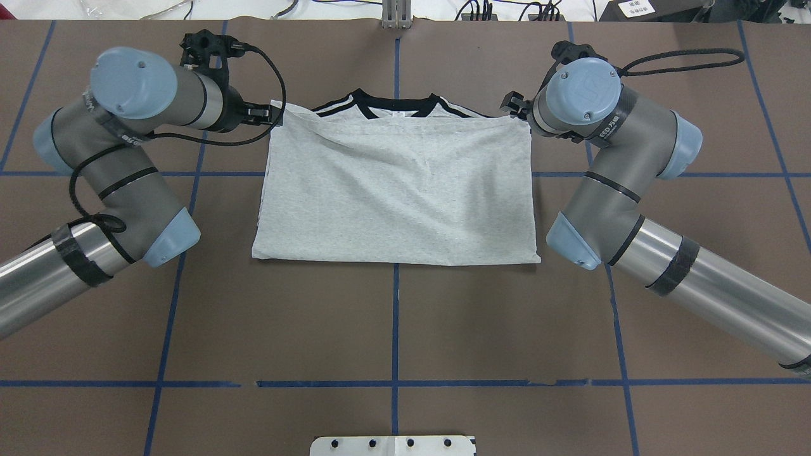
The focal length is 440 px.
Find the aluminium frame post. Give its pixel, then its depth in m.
(395, 14), 0.991 m
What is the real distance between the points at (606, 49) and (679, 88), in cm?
18.2
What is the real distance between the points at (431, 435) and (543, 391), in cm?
20.7
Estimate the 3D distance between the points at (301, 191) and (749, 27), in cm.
109.6
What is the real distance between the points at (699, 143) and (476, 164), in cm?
42.5
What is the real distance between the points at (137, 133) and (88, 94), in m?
0.064
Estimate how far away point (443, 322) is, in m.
0.795
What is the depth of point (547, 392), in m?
0.758
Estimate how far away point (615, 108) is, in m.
0.527
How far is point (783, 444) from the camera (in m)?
0.733
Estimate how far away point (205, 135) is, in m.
0.930
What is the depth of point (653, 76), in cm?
98.8
